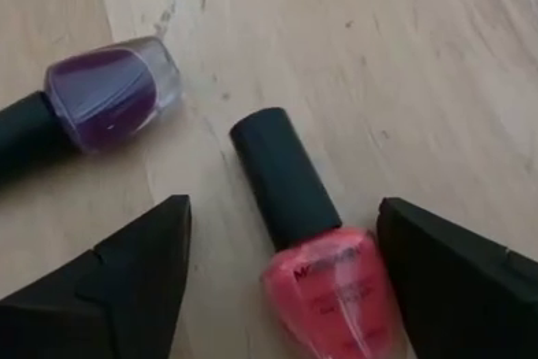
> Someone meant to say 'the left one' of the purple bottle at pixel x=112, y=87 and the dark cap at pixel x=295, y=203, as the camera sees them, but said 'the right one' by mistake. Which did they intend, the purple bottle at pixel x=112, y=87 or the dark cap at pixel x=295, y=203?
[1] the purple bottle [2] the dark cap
1
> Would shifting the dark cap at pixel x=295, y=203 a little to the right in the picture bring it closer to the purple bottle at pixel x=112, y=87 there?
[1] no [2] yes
1
